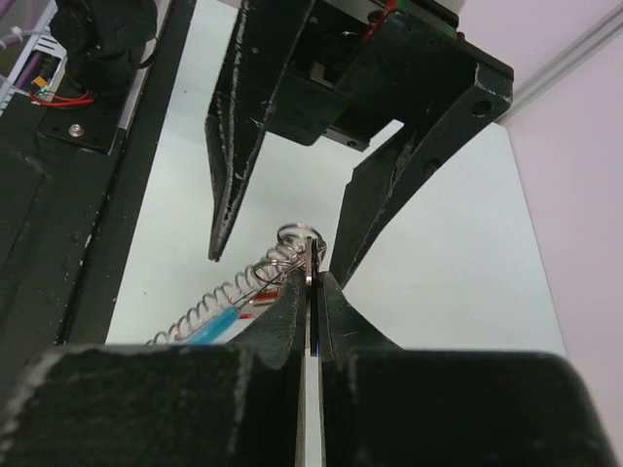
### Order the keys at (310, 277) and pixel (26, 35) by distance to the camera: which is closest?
the keys at (310, 277)

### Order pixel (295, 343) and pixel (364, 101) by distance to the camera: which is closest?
pixel (295, 343)

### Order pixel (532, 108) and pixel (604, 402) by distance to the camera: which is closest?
pixel (604, 402)

